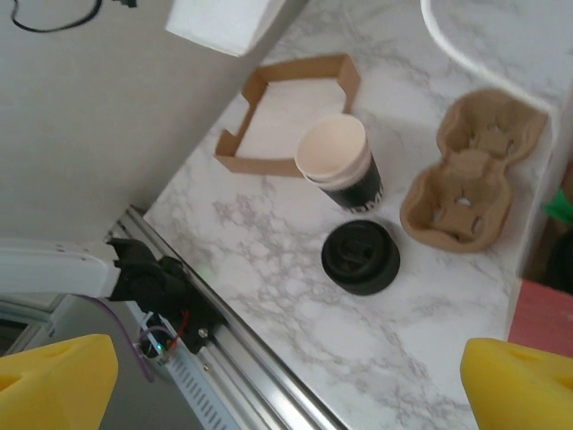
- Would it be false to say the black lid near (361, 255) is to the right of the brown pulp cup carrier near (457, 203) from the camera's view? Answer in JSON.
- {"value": "yes"}
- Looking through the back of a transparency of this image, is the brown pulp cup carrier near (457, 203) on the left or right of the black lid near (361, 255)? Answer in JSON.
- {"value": "left"}
